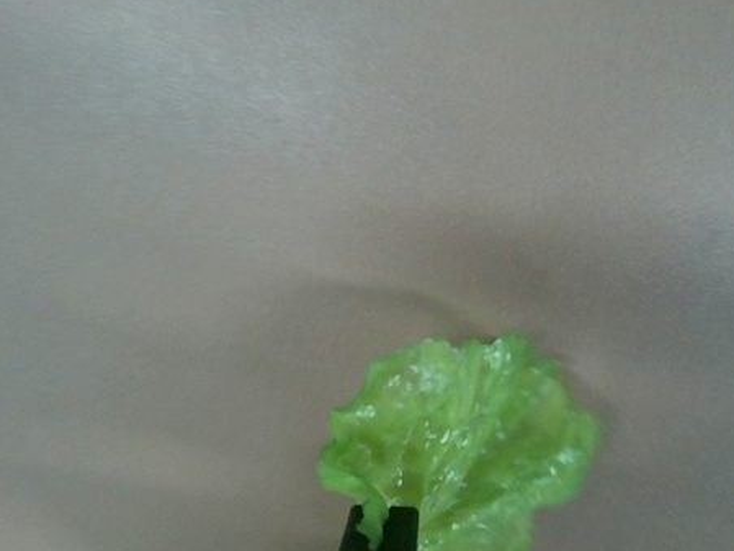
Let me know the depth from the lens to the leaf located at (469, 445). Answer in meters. 0.172 meters
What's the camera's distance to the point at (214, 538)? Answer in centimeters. 22.8 centimeters
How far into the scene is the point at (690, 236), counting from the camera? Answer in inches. 7.5 inches
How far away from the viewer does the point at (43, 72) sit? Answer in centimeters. 20.7 centimeters
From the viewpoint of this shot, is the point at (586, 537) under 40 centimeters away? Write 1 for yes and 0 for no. 1
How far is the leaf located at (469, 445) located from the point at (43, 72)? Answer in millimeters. 171 millimeters
